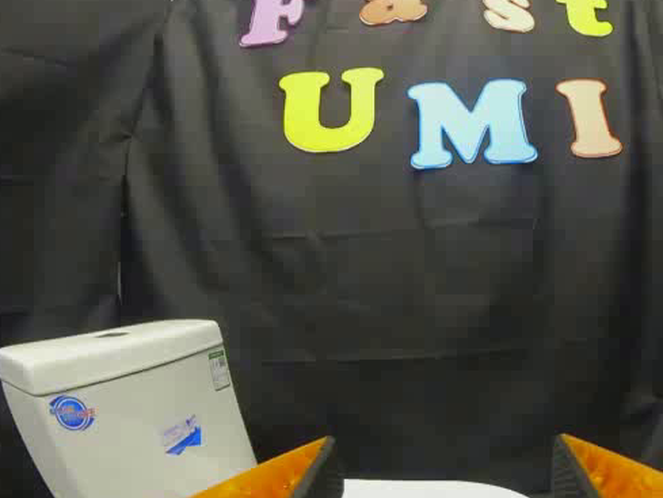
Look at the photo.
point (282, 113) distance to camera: 1.35 m
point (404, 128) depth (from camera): 1.25 m
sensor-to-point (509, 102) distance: 1.17 m
